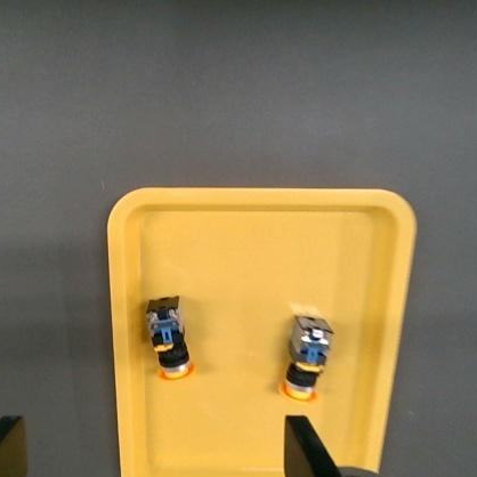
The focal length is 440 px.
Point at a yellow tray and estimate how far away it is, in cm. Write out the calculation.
Pixel: (252, 257)
Opposite edges: (114, 347), (397, 347)
Size in the image = 397 - 114 = 283 px
Real size: about 26.6 cm
Distance from the camera = focal length * real size / size in the image = 440 * 26.6 / 283 = 41.4 cm
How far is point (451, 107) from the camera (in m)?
0.378
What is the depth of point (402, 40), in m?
0.364
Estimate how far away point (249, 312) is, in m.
0.435
